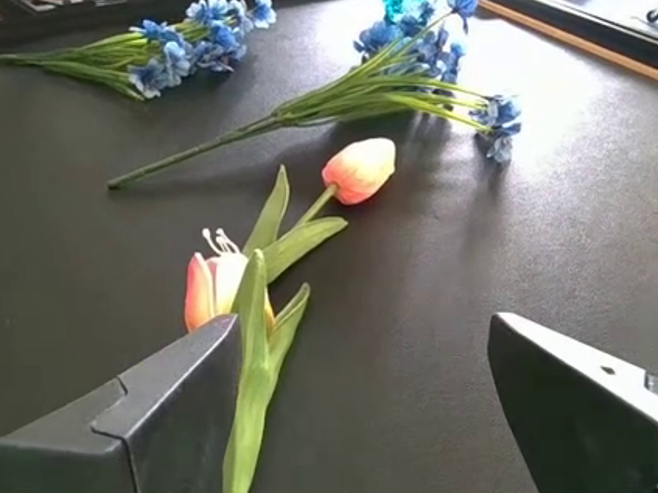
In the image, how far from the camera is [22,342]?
0.240 m

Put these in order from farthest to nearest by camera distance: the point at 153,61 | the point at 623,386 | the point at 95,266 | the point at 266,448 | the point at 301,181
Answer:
the point at 153,61, the point at 301,181, the point at 95,266, the point at 266,448, the point at 623,386

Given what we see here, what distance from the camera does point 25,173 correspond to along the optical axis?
345 mm

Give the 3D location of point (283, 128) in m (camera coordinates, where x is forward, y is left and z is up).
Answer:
(0.388, 0.034, 0.090)

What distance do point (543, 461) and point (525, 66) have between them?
1.513 feet

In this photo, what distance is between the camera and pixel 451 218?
30.8 centimetres

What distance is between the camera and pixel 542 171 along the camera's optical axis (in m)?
0.345

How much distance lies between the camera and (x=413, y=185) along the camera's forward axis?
1.093 ft

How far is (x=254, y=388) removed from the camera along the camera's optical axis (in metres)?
0.202

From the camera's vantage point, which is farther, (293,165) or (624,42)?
(624,42)

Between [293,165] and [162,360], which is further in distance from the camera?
[293,165]

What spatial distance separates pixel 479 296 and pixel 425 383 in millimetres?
62

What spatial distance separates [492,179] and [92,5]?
0.464 metres

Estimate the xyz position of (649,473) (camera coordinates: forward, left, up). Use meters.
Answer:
(0.062, -0.040, -0.028)

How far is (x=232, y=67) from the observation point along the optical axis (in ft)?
1.553

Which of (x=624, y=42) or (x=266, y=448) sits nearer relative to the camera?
(x=266, y=448)

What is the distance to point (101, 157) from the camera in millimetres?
359

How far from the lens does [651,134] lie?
1.253 ft

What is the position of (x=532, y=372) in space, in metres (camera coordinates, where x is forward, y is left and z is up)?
(0.089, -0.035, -0.022)

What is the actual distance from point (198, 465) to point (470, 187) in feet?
0.933

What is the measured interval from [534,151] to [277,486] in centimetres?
28.7

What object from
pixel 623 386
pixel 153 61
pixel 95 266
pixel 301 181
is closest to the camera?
pixel 623 386

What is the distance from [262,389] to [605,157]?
295mm
